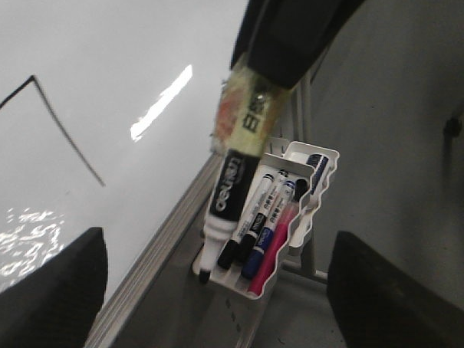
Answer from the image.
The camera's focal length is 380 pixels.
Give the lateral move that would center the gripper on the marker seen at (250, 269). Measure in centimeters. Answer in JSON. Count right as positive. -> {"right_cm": 3.9}
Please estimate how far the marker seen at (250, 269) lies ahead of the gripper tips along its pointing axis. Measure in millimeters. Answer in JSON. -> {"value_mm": 252}
